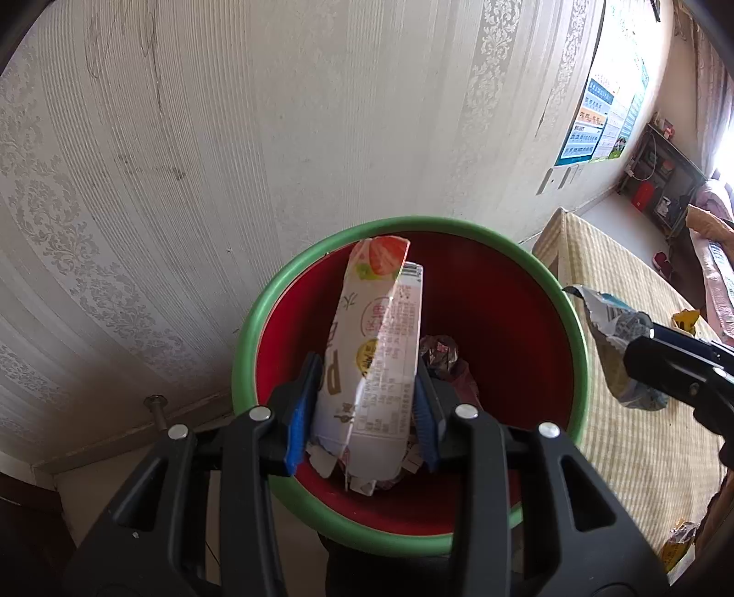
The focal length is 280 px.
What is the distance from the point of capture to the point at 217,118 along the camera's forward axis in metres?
0.176

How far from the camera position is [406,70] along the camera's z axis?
226 millimetres

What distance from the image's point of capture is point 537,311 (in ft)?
0.671

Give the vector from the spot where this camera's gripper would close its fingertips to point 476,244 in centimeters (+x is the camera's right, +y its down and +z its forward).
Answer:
(9.5, -7.3, 9.6)

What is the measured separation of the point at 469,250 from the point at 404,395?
173 millimetres

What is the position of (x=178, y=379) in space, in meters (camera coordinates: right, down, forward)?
(-0.315, 0.154, 0.385)

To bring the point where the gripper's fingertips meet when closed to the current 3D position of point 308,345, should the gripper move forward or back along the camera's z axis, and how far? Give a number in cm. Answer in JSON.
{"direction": "forward", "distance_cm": 12.9}

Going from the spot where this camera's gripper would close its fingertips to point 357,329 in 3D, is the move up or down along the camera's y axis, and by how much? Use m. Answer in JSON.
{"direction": "up", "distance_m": 0.020}

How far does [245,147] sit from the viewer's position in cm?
21.3

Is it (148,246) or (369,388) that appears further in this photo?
(148,246)

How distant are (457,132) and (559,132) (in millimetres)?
394

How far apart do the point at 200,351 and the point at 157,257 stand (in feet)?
0.628

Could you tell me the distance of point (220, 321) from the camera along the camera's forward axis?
0.354m

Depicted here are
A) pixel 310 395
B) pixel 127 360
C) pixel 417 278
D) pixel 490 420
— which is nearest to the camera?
pixel 490 420

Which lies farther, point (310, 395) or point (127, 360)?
point (127, 360)

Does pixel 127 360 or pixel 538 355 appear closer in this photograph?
pixel 538 355

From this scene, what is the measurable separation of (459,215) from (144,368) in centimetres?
60.1

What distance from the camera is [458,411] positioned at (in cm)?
7.6

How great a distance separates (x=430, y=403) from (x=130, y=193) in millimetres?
268

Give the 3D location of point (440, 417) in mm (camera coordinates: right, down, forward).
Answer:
(23, 39, 76)

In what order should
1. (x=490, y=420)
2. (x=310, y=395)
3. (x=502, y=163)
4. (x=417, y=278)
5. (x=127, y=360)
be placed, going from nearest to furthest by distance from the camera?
(x=490, y=420)
(x=310, y=395)
(x=417, y=278)
(x=127, y=360)
(x=502, y=163)

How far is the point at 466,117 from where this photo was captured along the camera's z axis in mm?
317

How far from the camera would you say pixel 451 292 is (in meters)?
0.270

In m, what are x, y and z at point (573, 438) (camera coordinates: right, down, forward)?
(0.134, 0.096, 0.125)

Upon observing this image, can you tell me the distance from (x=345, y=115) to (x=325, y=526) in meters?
0.314

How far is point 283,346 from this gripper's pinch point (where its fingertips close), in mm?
102

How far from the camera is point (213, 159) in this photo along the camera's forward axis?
202mm
